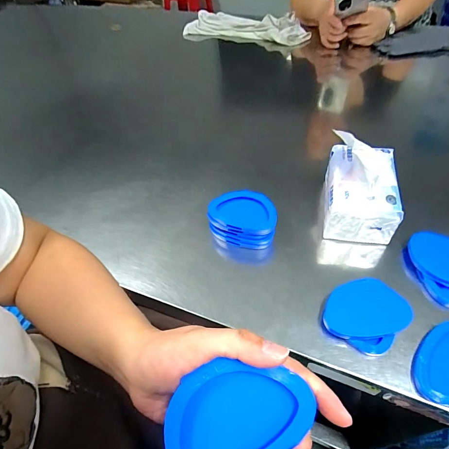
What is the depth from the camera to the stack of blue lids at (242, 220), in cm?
44.7
